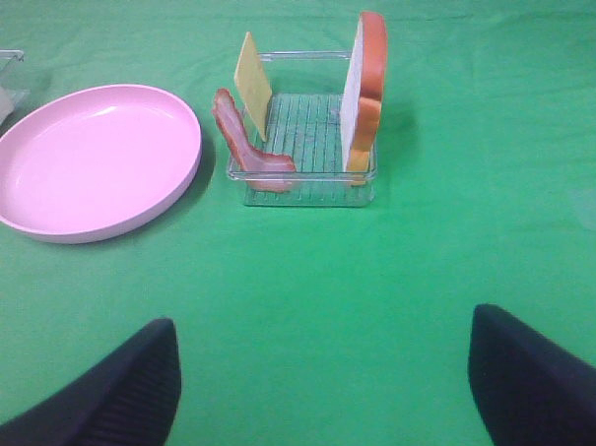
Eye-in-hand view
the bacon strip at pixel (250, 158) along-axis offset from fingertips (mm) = 359
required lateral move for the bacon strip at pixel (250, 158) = left
